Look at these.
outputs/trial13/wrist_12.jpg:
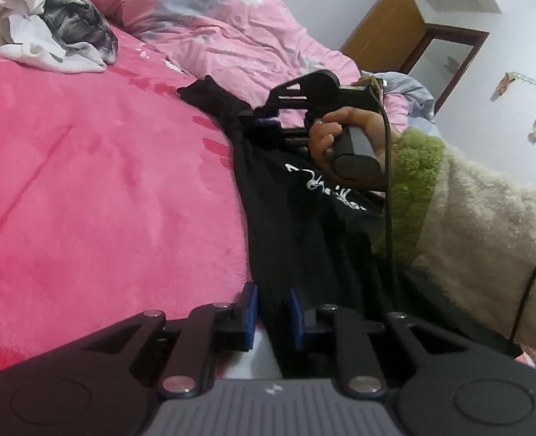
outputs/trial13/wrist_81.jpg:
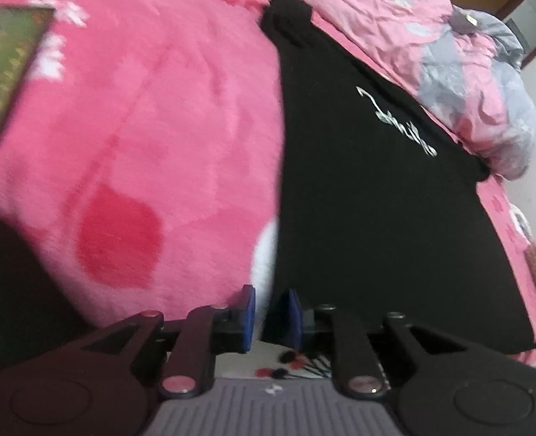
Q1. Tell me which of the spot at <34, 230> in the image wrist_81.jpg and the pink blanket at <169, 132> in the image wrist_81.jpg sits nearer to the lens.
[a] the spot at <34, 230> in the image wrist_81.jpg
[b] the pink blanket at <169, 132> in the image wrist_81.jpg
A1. a

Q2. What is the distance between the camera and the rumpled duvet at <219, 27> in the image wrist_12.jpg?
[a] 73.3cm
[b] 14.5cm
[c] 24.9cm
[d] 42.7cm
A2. a

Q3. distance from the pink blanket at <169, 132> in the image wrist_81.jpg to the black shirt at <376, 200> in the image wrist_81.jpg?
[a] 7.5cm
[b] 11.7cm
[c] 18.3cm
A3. c

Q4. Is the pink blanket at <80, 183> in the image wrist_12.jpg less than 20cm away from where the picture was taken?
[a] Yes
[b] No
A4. a

